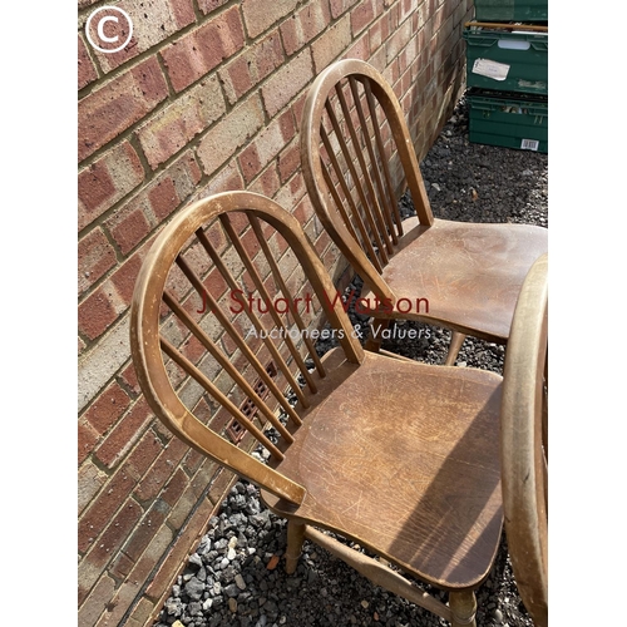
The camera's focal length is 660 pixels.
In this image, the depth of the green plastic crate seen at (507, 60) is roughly nine feet.
